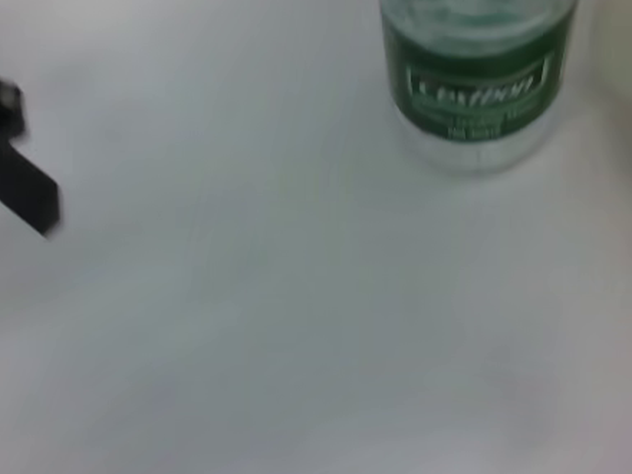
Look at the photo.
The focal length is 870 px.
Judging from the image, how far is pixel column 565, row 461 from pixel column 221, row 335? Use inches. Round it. Just about 5in.
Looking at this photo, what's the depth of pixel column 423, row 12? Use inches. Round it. It's about 10in away.
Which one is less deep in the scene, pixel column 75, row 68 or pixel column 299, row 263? Pixel column 299, row 263, by the look of it.
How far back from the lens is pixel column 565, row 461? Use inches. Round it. It's about 11in away.
